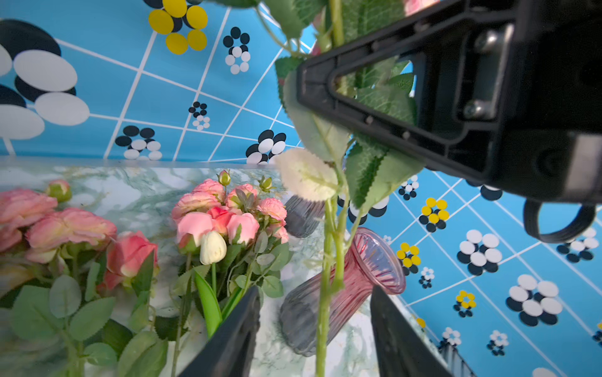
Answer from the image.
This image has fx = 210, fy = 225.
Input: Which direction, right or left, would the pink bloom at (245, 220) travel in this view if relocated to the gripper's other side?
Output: right
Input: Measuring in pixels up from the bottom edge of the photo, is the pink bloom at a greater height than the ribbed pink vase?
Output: yes
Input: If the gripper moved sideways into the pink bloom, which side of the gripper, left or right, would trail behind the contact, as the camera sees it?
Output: right
